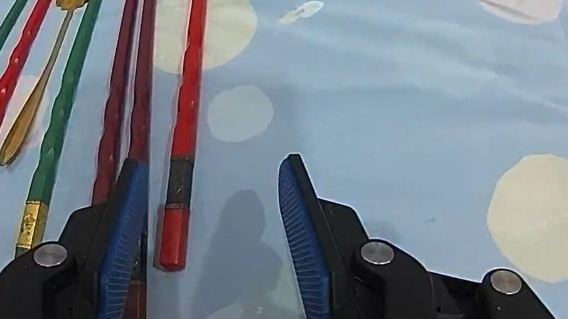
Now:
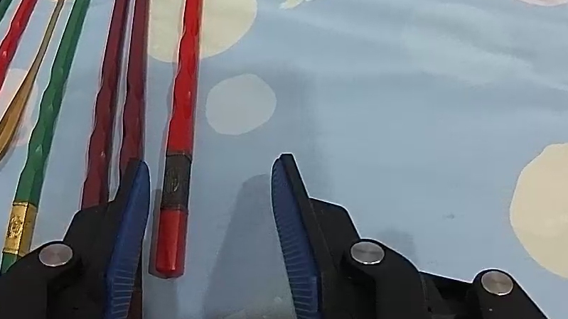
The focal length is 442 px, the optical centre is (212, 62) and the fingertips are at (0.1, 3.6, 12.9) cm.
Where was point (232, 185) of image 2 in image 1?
[230, 188]
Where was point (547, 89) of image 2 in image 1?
[527, 103]
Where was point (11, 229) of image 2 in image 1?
[24, 226]
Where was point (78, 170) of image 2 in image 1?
[88, 172]
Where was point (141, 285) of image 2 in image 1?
[145, 278]
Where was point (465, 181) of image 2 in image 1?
[447, 188]
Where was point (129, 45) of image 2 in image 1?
[135, 56]
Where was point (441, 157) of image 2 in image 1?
[424, 165]
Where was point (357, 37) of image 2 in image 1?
[350, 52]
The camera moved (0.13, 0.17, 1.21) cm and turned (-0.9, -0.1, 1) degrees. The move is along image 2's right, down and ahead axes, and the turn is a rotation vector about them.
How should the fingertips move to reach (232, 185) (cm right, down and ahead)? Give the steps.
Same point in image 1: (230, 188)
Lens distortion: small
Corrected for the turn = (230, 188) rotated by (0.9, 0.1, -1) degrees = (233, 180)
Parallax in y = 180 − 185 = -5 px, too small to triangulate
Estimated depth ≈ 13.4 cm
Right of the camera = (x − centre x) × depth ÷ focal length = (232 − 212) × 13.4 ÷ 442 = 0.6 cm
Down from the camera = (y − centre y) × depth ÷ focal length = (185 − 62) × 13.4 ÷ 442 = 3.7 cm
Offset = (right, down, depth) − fingertips = (0.6, 3.7, 13.4) − (0.1, 3.6, 12.9) = (0.5, 0.1, 0.5) cm
Between the fingers? yes
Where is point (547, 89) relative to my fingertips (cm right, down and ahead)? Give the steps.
Same point in image 1: (527, 103)
Lens distortion: too large to triangulate
Estimated depth ≈ 12.2 cm
Right of the camera ≈ 11.8 cm
Down from the camera ≈ 0.9 cm
Offset = (right, down, depth) − fingertips = (11.8, 0.9, 12.2) − (0.1, 3.6, 12.9) = (11.7, -2.7, -0.7) cm
Between the fingers? no
